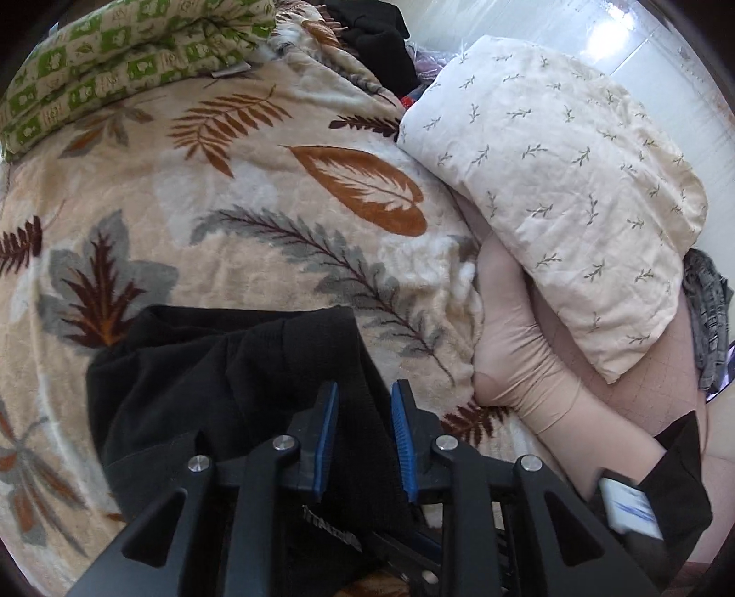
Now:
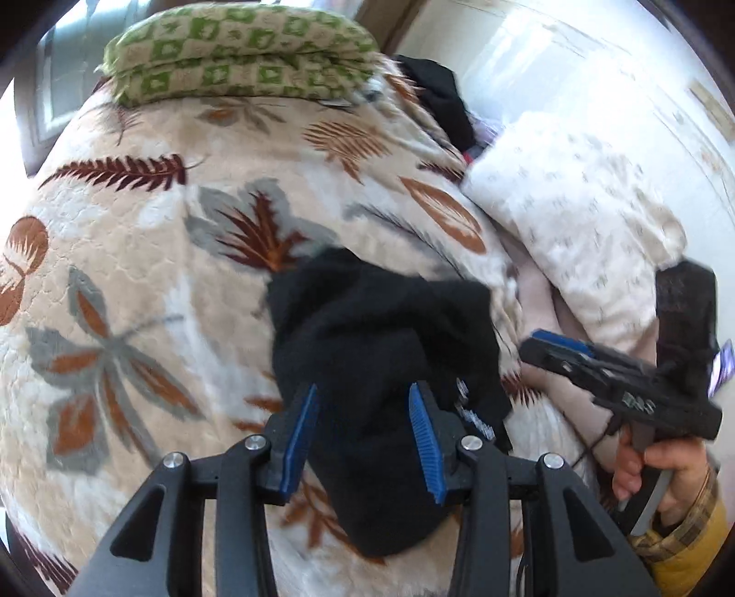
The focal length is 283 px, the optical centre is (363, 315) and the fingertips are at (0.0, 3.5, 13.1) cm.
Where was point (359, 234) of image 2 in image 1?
[207, 262]
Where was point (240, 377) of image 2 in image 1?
[100, 473]
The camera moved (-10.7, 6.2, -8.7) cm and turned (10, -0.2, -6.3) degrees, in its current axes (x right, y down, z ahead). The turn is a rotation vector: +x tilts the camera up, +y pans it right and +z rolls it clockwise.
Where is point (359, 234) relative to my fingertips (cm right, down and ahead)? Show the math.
In image 1: (207, 262)
Lens distortion: too large to triangulate
Estimated depth: about 27.7 cm
Right of the camera: about -0.4 cm
Down from the camera: about -8.2 cm
From the fingertips = (right, down, depth) - fingertips = (-0.4, -8.2, 27.7) - (0.0, 3.5, 13.1) = (-0.4, -11.7, 14.6) cm
Between the fingers? no
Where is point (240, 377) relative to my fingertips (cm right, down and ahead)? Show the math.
In image 1: (100, 473)
Lens distortion: too large to triangulate
Estimated depth: about 17.1 cm
Right of the camera: about -8.1 cm
Down from the camera: about 4.1 cm
From the fingertips = (right, down, depth) - fingertips = (-8.1, 4.1, 17.1) - (0.0, 3.5, 13.1) = (-8.1, 0.6, 4.0) cm
Between the fingers? no
